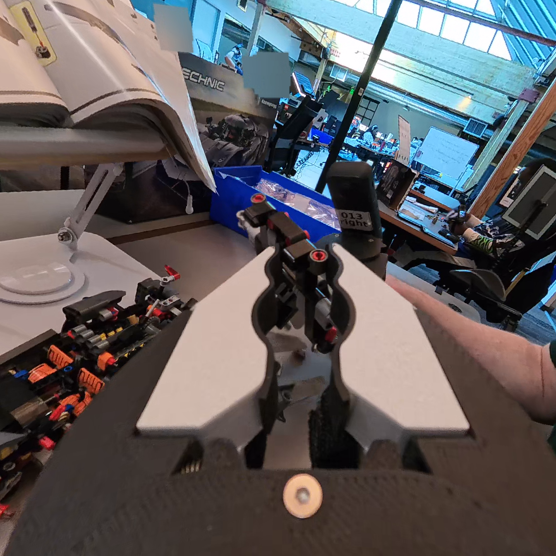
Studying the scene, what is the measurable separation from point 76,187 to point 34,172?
0.482 metres

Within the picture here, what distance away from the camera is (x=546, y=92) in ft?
9.843

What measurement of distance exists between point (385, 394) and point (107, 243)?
47.4 centimetres

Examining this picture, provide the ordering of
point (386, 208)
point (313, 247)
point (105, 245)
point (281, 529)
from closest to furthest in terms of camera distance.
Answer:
point (281, 529)
point (313, 247)
point (105, 245)
point (386, 208)

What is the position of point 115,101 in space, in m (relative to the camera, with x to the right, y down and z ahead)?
(-0.118, -0.130, 0.243)

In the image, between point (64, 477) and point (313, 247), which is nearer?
point (64, 477)

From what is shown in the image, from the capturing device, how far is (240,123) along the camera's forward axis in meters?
0.649

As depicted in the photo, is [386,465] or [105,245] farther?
[105,245]

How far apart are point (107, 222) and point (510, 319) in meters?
0.801

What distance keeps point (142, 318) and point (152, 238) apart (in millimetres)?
251

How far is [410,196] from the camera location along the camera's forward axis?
2.713 metres

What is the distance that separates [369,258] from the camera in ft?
1.000

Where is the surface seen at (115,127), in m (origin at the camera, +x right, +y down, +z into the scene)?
(-0.143, -0.134, 0.295)

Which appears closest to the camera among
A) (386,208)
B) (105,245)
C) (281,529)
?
(281,529)

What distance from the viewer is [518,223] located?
1.565m

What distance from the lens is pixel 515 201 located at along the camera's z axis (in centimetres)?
156.4

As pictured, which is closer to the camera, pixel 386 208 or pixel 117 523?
pixel 117 523

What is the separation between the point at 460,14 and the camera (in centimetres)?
464.8

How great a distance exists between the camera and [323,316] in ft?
0.471

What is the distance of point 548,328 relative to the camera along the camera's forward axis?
9.975ft

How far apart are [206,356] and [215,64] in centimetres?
59.3

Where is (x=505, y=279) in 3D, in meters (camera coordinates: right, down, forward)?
(1.425, 0.010, 1.820)
